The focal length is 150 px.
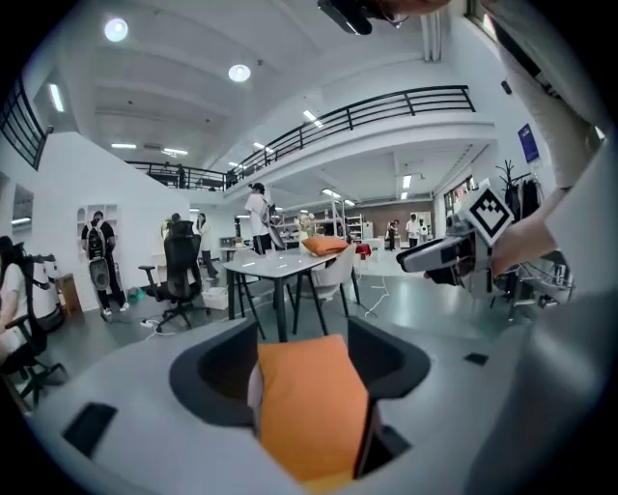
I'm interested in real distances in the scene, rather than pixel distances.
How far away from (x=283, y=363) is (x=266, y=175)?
13.468 feet

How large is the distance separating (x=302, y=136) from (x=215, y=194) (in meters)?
3.737

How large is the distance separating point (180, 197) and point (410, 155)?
18.462ft

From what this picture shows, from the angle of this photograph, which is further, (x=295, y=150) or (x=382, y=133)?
(x=295, y=150)

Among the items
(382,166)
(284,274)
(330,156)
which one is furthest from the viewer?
(382,166)

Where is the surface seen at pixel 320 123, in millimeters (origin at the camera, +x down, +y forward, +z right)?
(-3031, 2913, 290)

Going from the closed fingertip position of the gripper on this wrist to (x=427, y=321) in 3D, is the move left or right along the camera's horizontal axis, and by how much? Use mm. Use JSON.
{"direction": "right", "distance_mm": 1135}

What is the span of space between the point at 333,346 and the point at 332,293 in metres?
0.578

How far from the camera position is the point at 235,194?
4.589 meters

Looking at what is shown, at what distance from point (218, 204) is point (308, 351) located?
5907 millimetres

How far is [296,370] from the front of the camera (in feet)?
1.373

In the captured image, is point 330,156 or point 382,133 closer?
point 382,133

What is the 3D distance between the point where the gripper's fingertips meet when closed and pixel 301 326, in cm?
138.7

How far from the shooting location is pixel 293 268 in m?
0.699

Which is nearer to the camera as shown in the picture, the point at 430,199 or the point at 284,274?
the point at 284,274

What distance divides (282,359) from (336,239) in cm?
82.7

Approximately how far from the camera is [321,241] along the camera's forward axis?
3.096ft

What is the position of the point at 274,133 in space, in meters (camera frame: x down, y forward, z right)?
(-5.026, 5.402, -1.476)

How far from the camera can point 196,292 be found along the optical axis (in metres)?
1.322

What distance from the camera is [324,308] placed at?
1611 mm

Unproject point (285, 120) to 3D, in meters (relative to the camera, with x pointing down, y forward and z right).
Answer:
(-5.012, 4.631, -0.898)

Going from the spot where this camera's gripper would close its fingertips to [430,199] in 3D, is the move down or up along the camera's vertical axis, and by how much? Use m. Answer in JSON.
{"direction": "up", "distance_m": 2.319}

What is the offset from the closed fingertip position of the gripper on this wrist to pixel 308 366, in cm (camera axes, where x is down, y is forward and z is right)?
(37.2, 32.4, -0.7)

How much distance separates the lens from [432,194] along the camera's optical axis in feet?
18.011

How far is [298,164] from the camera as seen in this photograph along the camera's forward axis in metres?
3.088

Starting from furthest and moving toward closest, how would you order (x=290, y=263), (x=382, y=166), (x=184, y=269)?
(x=382, y=166), (x=184, y=269), (x=290, y=263)

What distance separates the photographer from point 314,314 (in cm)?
150.1
